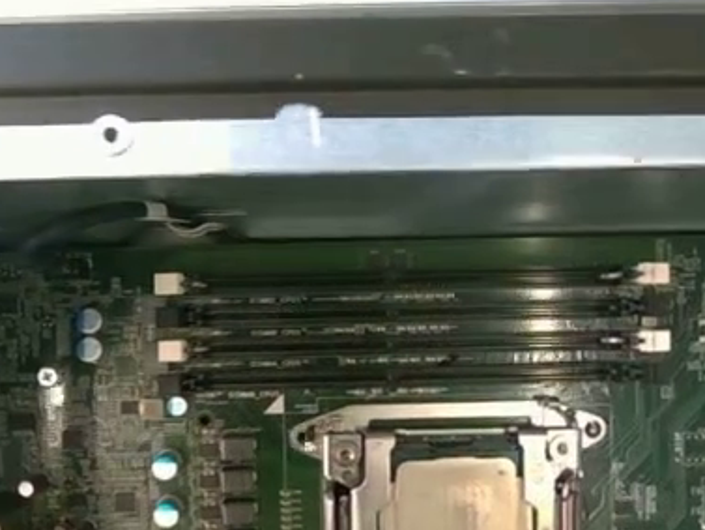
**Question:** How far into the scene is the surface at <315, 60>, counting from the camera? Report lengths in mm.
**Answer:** 92 millimetres.

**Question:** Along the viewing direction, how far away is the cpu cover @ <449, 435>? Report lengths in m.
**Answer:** 0.239 metres.

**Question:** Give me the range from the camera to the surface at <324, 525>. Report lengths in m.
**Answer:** 0.233 metres.

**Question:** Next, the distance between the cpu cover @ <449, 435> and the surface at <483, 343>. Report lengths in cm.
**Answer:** 3.1 centimetres.

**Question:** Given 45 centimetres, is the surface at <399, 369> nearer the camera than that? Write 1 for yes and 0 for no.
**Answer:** 1

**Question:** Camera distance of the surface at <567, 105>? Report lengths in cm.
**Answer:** 9.7 centimetres.

